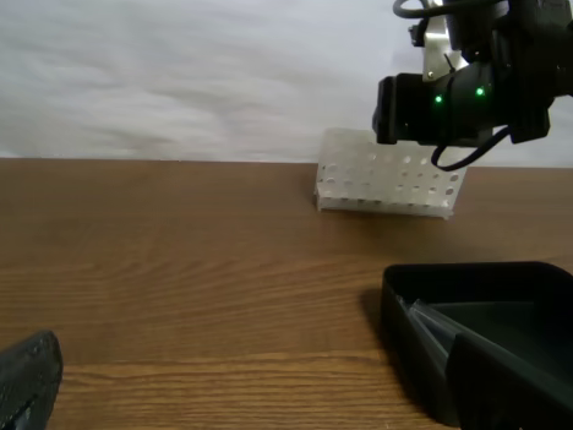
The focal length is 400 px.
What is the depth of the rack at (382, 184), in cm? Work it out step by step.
Real size ~ 18.6 cm
Edges: (318, 167), (463, 179)
Apparent size = sqrt((463 - 318)**2 + (179 - 167)**2) = 145 px
Depth = focal length * real size / apparent size = 400 * 18.6 / 145 = 51.3 cm
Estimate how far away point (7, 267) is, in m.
0.39
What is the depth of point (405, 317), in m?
0.31
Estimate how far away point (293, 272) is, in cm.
41.1
